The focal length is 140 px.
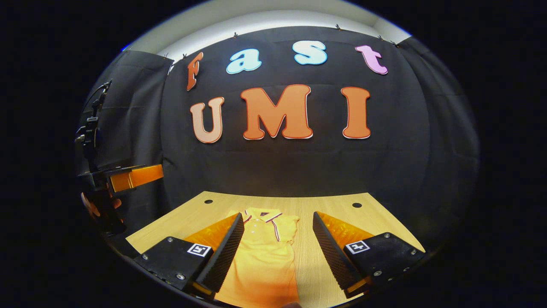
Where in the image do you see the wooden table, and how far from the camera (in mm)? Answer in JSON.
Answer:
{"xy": [188, 216], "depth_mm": 497}

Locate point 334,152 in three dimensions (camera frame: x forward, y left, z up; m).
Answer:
(0.642, -0.303, 0.032)

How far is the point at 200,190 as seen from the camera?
85.7 cm

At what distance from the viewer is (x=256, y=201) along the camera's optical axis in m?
0.717

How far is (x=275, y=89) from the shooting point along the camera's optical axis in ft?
1.954

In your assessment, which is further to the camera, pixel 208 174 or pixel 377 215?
pixel 208 174

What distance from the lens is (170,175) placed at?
75.5 centimetres

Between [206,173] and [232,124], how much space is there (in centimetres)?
40.2

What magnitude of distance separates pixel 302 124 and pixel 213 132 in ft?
1.619

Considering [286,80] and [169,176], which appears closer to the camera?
[286,80]

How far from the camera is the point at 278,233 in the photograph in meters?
0.415

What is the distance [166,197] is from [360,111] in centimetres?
139.4

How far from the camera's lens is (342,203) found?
0.599m

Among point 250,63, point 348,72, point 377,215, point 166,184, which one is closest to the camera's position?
point 377,215

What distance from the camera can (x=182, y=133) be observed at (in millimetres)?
731

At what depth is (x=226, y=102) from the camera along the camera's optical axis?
652 millimetres

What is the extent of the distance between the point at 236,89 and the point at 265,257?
82.0 centimetres

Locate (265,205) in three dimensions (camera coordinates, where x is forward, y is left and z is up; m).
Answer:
(0.669, 0.047, -0.274)
